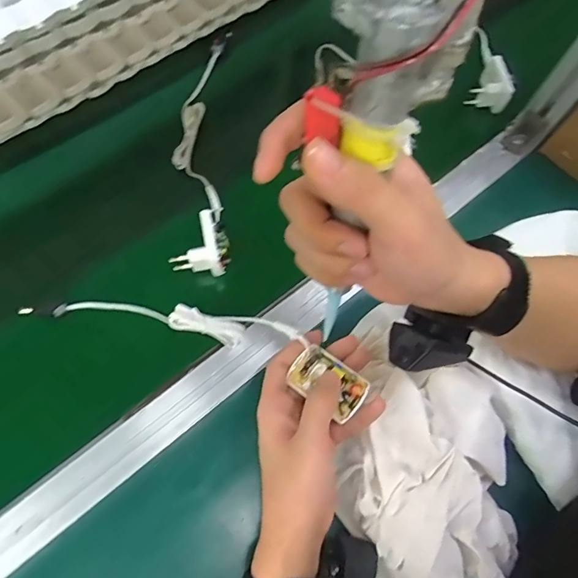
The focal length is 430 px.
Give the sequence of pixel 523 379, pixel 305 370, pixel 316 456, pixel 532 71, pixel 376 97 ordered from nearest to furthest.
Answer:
pixel 376 97, pixel 316 456, pixel 305 370, pixel 523 379, pixel 532 71

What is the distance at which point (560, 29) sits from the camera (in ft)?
3.215

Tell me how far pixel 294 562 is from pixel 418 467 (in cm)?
11.2

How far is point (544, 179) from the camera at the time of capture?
48.4cm

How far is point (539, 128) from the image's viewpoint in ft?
1.604

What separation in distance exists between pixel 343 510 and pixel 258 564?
96 mm

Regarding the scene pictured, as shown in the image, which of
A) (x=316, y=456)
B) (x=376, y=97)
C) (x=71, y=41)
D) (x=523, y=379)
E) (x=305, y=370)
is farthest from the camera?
(x=71, y=41)

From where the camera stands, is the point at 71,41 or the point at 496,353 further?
the point at 71,41

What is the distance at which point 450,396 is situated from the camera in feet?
1.119

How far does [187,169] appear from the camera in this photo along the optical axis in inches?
18.76

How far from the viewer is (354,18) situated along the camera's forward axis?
145 mm

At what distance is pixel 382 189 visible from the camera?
18.5 cm

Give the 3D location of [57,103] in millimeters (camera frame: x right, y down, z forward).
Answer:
(-258, -206, 473)

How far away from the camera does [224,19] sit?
1.080ft

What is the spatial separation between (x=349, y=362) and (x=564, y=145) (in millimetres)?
374

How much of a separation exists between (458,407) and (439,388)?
20 mm

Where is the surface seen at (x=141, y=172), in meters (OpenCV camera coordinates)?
(-0.172, -0.136, 0.496)

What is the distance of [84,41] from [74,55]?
18mm

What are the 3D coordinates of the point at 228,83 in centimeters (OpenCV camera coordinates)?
(-8.2, -27.5, 56.9)

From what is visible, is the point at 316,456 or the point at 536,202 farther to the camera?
the point at 536,202

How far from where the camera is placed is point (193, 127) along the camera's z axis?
1.593 ft

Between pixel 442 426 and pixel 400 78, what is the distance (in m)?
0.260

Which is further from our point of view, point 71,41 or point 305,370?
point 71,41
